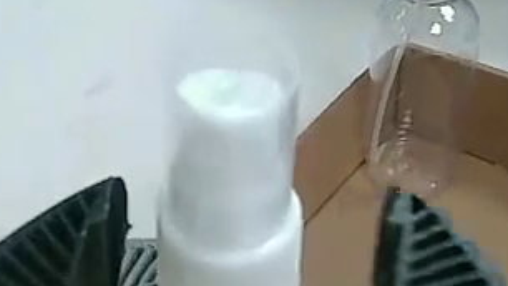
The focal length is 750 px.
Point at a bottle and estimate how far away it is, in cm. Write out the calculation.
Location: (424, 37)
Endpoints: (376, 22), (478, 42)
Size in pixels = √((478 − 376)² + (42 − 22)²) = 104 px
True size ≈ 4.2 cm
Distance = focal length × true size ÷ size in pixels = 750 × 4.2 ÷ 104 = 30.3 cm
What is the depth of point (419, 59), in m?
0.299
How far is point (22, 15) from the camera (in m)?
0.488
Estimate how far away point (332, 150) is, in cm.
33.0
